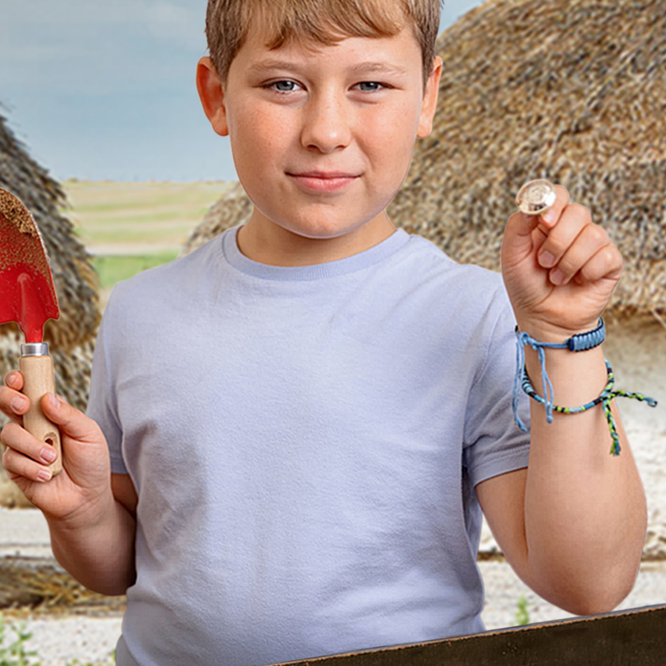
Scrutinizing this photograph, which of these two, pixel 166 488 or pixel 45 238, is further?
pixel 45 238

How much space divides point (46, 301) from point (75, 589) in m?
2.87

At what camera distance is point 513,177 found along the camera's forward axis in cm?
357

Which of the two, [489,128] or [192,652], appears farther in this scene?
[489,128]

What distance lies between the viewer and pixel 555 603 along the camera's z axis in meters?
0.74

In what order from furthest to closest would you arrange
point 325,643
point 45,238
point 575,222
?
point 45,238 → point 325,643 → point 575,222

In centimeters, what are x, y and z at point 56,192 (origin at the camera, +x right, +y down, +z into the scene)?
(-92, -46, 331)

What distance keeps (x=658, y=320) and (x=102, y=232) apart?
193 centimetres

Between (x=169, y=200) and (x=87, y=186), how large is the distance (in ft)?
0.87

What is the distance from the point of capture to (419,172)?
364 centimetres

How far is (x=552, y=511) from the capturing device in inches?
25.3

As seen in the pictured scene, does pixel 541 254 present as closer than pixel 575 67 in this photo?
Yes

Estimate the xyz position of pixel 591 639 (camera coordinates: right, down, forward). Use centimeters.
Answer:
(16, 19, 63)

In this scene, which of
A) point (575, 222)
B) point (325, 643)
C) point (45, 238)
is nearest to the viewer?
point (575, 222)

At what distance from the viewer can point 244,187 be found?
699 millimetres

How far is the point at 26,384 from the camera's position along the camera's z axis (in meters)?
0.69

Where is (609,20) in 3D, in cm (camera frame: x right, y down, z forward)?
(96, -109, 350)

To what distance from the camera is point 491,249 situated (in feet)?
11.5

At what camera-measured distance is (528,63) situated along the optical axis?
11.7ft

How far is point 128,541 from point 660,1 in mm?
3209

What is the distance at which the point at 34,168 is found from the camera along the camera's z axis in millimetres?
3248

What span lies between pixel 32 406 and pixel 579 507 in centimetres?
37

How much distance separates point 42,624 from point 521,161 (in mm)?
2234
